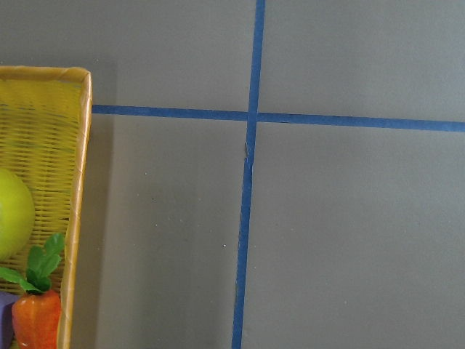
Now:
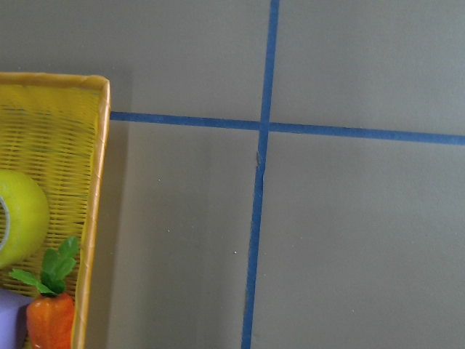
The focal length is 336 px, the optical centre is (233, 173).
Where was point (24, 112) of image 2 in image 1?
[6, 107]
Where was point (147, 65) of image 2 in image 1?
[131, 57]
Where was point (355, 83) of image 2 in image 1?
[345, 70]
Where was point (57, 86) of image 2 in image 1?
[37, 79]
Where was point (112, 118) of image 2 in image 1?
[96, 112]
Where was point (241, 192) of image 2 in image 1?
[230, 184]
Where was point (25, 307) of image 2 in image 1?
[10, 305]
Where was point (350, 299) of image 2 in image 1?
[342, 292]
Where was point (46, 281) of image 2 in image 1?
[31, 279]
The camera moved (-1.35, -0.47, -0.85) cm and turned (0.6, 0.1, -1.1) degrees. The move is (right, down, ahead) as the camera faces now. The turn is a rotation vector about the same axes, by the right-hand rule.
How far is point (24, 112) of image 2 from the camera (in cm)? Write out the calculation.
Match in image 1: (6, 107)
Lens distortion: small
With the camera's turn undone = (6, 107) rotated by (-0.6, -0.1, 1.1) degrees = (7, 106)
Parallax in x = 7 − 24 = -17 px
Pixels from centre = 7 − 233 = -226 px
Depth = (focal length × move right − pixels from centre × move ahead) / parallax = (336 × (-1.35) − (-226) × (-0.85)) / (-17) = (-453.6 − 192.1) / (-17) = -645.7 / (-17) = 38.0 cm
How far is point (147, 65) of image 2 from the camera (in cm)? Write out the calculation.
Match in image 1: (131, 57)
Lens distortion: small
With the camera's turn undone = (131, 57) rotated by (-0.6, -0.1, 1.1) degrees = (133, 59)
Parallax in x = 133 − 147 = -14 px
Pixels from centre = 133 − 233 = -100 px
Depth = (focal length × move right − pixels from centre × move ahead) / parallax = (336 × (-1.35) − (-100) × (-0.85)) / (-14) = (-453.6 − 85) / (-14) = -538.6 / (-14) = 38.5 cm
